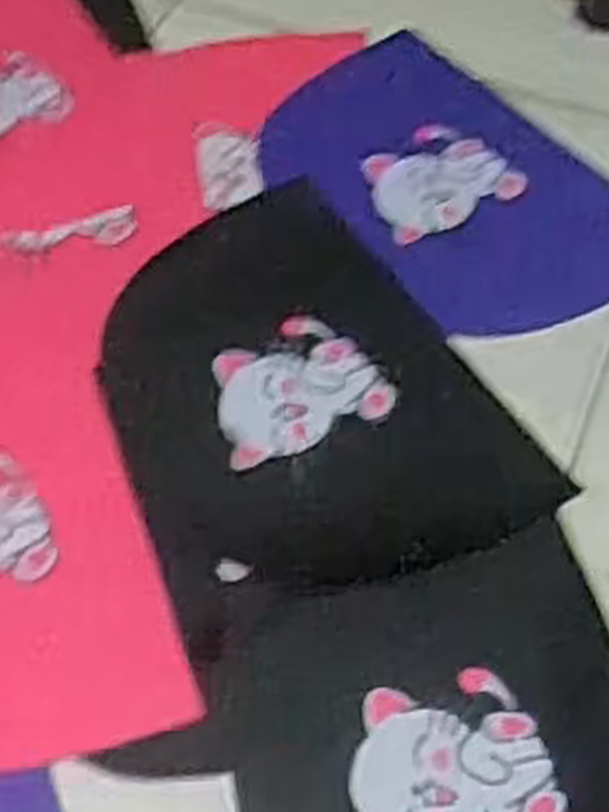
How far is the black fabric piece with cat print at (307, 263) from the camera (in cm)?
72.2
